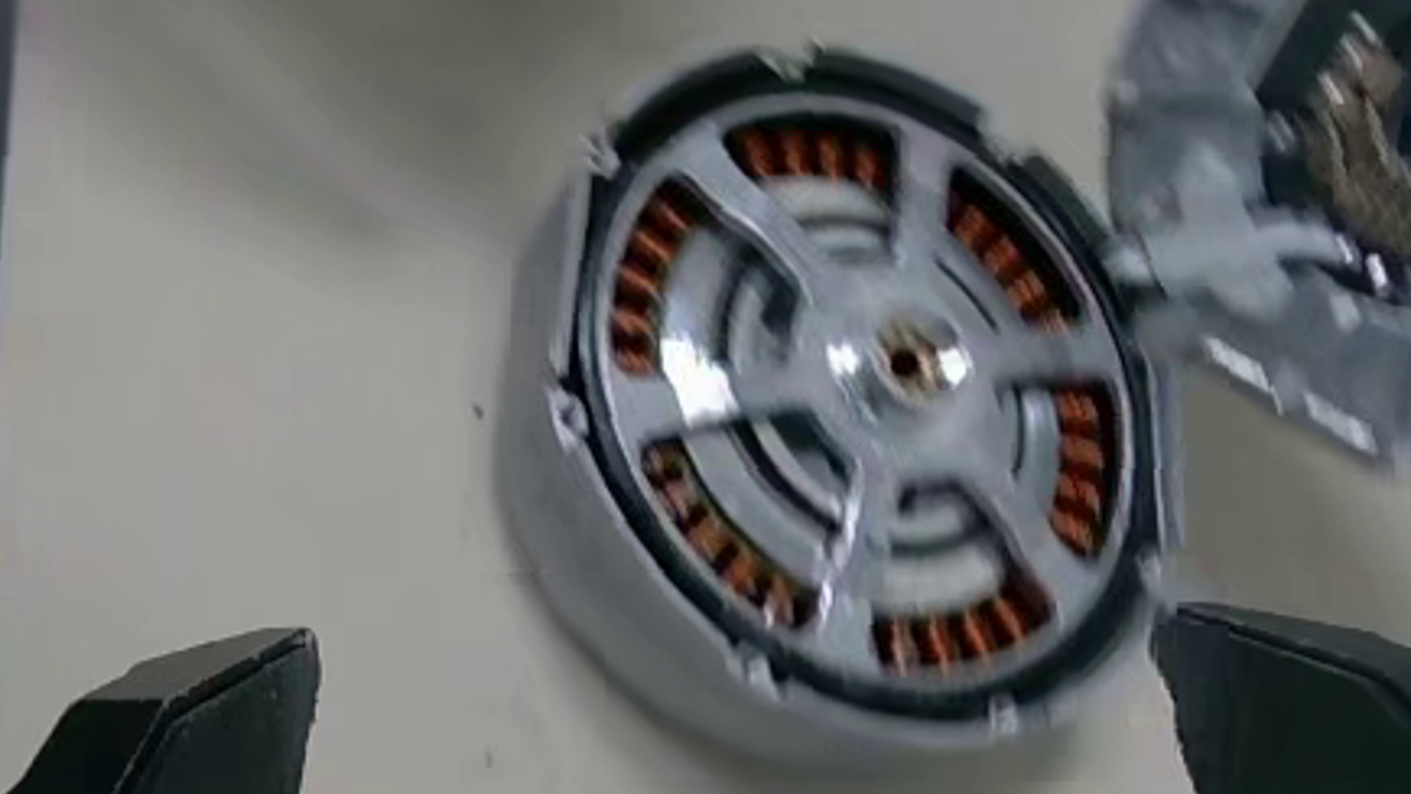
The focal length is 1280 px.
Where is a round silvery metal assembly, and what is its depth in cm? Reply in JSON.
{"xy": [833, 431], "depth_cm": 15.4}
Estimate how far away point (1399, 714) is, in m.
0.075
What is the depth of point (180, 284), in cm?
16.0
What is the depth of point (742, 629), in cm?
14.6
